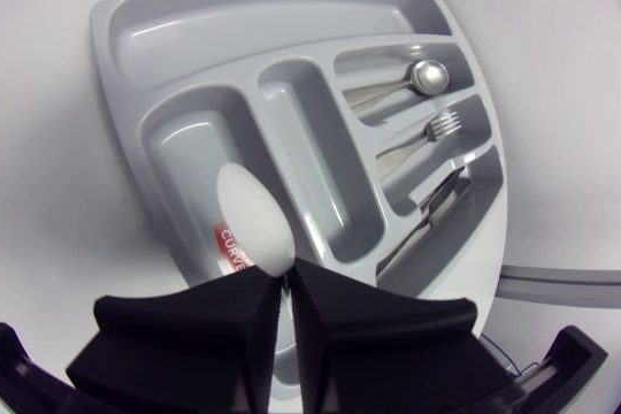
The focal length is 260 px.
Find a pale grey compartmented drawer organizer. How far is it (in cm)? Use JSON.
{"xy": [229, 74], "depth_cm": 12.3}
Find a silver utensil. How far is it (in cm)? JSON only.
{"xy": [429, 79], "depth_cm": 24.6}
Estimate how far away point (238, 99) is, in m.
0.130
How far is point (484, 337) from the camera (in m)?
0.655
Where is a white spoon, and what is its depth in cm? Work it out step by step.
Location: (255, 219)
Edge pixels: (233, 232), (278, 204)
Size in the image = sqrt((278 - 233)^2 + (232 - 204)^2) = 53 px
Real size: about 1.9 cm
Distance = focal length * real size / size in the image = 260 * 1.9 / 53 = 9.3 cm
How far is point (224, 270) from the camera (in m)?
0.148
